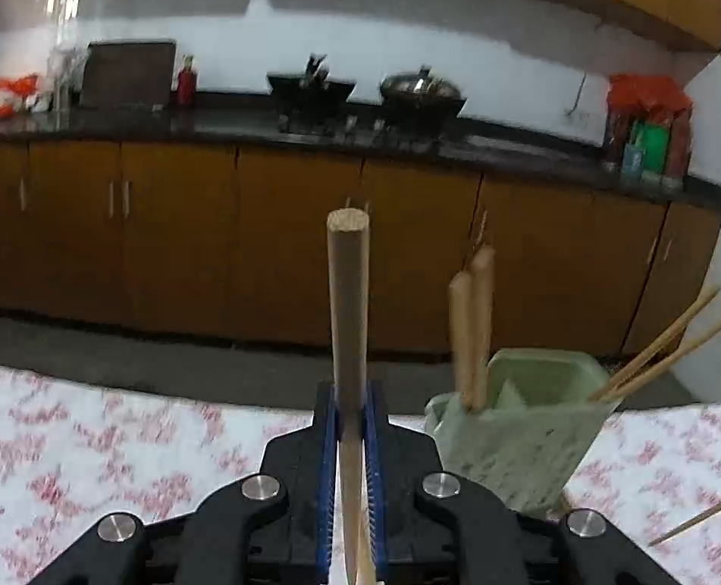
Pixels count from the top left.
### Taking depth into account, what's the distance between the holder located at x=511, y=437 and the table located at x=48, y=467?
Close to 0.37 metres.

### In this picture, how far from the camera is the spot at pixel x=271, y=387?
1.46 metres from the camera.

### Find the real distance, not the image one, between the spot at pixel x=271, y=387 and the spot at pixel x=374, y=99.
Somewhere around 1.18 metres.

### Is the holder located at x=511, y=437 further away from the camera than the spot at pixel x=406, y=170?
nope

